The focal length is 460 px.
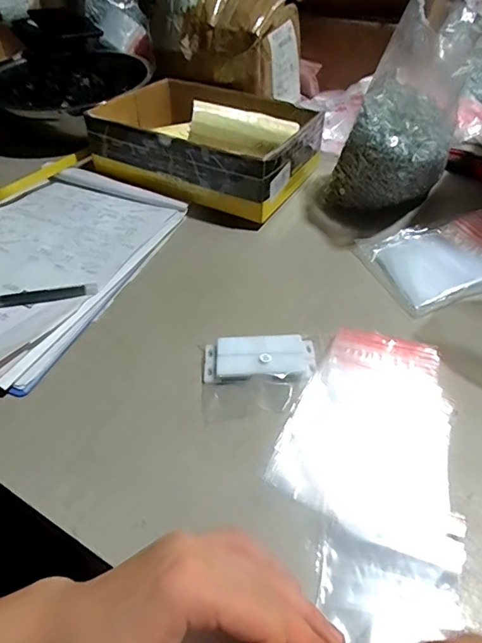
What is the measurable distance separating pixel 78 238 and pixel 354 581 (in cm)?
41.0

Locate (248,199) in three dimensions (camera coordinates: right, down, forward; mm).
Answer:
(8, -132, 499)

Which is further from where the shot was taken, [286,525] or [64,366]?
[64,366]

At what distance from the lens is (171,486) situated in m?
0.320

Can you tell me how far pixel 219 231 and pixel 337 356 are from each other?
0.226 meters

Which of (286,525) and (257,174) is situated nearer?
(286,525)

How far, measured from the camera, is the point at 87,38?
0.721 m

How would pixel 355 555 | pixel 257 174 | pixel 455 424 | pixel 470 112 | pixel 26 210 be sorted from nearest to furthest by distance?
pixel 355 555, pixel 455 424, pixel 257 174, pixel 26 210, pixel 470 112

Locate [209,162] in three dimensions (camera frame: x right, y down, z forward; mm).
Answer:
(-34, -171, 497)

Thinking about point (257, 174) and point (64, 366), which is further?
point (257, 174)

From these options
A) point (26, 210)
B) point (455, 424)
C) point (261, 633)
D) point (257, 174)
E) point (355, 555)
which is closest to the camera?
point (261, 633)

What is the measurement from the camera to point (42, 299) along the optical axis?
1.407ft

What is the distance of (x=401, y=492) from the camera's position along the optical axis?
311 mm

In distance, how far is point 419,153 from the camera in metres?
0.456

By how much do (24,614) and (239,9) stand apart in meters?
0.653

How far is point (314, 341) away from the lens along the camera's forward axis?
0.410m

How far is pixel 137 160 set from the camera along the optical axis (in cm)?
54.2

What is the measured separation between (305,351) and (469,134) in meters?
0.424

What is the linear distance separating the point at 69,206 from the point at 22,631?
427mm

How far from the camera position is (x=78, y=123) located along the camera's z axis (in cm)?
63.3

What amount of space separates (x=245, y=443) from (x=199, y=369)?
0.255 feet

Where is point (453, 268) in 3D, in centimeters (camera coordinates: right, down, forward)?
(21.0, -5.3, 45.7)

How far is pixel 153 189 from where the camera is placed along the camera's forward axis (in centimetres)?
55.0
